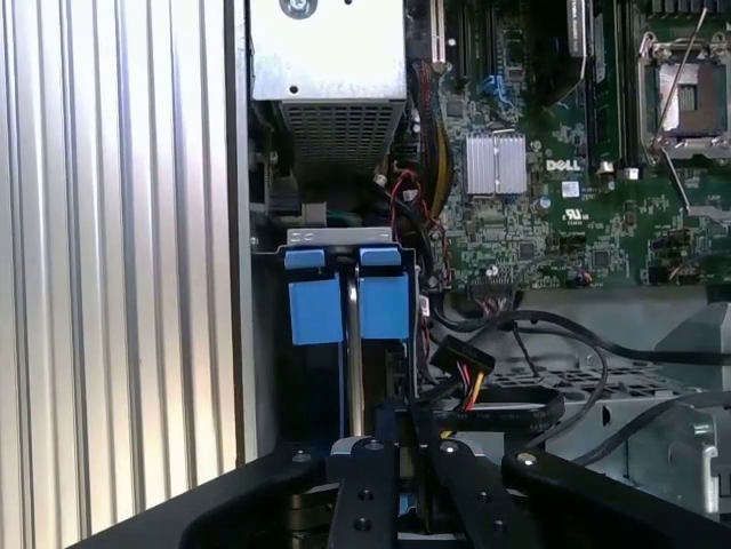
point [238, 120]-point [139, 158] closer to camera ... Point [238, 120].
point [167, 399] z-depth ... 33.2 centimeters.
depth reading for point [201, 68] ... 33.7 centimeters.
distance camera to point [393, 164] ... 32.2 centimeters.
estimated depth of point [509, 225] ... 33.3 centimeters.
